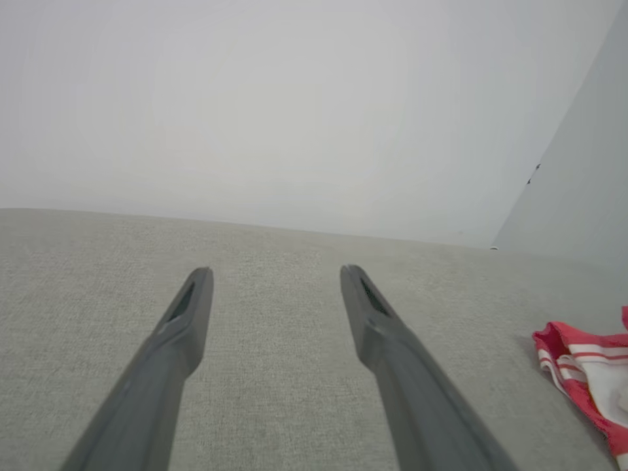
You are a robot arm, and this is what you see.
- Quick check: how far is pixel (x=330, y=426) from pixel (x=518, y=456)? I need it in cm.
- 12.0 cm.
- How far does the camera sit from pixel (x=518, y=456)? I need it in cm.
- 21.2 cm.
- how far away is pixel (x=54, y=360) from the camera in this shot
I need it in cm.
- 19.5 cm.
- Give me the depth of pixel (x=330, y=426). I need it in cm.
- 20.2 cm.
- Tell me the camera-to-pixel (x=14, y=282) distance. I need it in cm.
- 24.1 cm.
